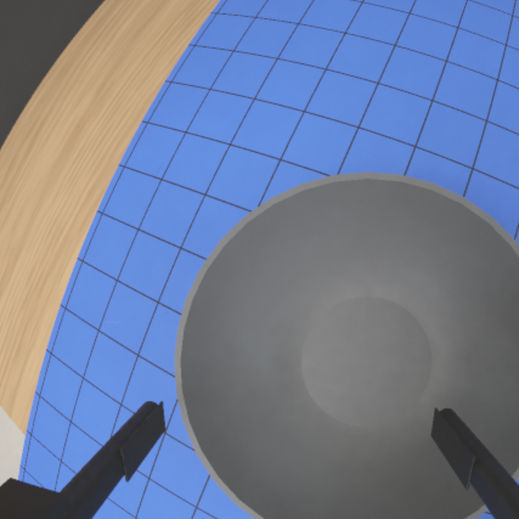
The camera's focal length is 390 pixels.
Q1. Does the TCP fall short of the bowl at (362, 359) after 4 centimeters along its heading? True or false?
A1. True.

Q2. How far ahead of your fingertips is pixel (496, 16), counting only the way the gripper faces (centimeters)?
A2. Around 9.2 centimeters forward.

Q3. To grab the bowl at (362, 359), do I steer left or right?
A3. That's right.

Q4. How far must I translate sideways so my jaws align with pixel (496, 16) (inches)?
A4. Around 5.2 inches to the right.

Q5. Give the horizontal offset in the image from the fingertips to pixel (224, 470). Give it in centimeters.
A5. 3.2 centimeters to the left, more or less.

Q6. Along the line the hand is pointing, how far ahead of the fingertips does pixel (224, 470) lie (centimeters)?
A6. That'd be 1.7 centimeters.

